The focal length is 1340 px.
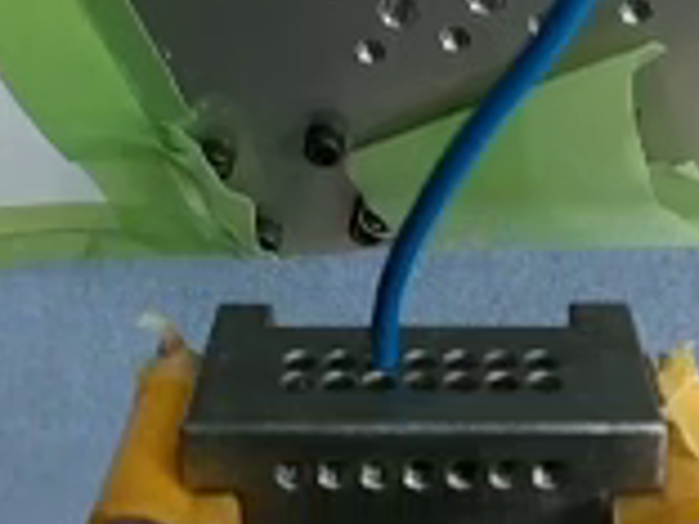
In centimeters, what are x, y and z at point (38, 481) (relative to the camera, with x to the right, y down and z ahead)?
(-10.7, 7.5, 47.2)

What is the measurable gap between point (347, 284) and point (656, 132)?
0.379 feet

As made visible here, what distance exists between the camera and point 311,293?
400 millimetres

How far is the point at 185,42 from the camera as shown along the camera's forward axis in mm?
315

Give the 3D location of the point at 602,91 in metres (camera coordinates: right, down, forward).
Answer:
(0.057, -0.038, 0.300)

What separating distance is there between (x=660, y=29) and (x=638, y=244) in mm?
65

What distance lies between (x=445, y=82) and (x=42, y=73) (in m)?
0.099

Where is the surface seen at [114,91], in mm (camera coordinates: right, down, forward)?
(-58, -42, 333)

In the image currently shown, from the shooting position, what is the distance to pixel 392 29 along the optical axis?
11.83 inches

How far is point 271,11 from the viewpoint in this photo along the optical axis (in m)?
0.303

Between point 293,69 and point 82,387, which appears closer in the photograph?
point 293,69

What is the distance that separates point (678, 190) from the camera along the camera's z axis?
12.73 inches

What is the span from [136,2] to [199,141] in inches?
1.78

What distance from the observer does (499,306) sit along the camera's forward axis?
401mm

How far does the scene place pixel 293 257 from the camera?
37.1cm

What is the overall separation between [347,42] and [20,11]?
77 millimetres

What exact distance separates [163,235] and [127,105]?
5.4cm

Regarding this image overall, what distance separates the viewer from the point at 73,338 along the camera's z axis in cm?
43.2

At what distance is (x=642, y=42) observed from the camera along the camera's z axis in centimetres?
29.2
